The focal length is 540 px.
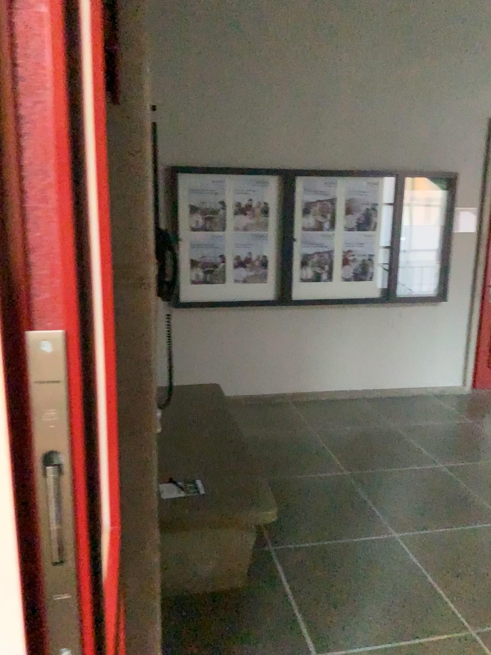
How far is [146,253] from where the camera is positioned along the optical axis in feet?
3.53

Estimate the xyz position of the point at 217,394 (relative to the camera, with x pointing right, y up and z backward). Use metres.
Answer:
(-0.19, -0.51, -3.76)

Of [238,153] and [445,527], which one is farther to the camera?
[238,153]

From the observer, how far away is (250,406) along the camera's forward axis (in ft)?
15.4

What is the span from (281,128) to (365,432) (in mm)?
2498

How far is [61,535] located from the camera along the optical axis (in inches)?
20.5

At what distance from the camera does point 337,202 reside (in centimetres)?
461

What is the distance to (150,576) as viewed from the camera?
46.9 inches

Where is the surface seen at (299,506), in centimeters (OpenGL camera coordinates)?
(31, -107, -313)

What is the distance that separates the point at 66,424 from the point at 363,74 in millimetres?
4604

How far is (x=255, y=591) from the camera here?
7.97 ft

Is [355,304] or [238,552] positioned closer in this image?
[238,552]

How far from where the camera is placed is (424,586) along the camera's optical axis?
2.48 m

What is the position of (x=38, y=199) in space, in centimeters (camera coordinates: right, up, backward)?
(-17, 10, -45)

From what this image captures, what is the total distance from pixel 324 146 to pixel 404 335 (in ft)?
5.98

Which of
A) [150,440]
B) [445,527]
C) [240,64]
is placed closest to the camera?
[150,440]

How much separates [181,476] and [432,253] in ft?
10.8

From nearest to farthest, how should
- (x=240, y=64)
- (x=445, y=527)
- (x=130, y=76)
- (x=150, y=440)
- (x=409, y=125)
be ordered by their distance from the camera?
(x=130, y=76) < (x=150, y=440) < (x=445, y=527) < (x=240, y=64) < (x=409, y=125)

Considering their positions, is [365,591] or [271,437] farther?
[271,437]

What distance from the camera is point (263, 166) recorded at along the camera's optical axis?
4426mm

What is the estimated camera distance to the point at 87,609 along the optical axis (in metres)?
0.56

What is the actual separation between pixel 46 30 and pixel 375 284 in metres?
4.58

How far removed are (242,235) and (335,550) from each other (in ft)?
8.56
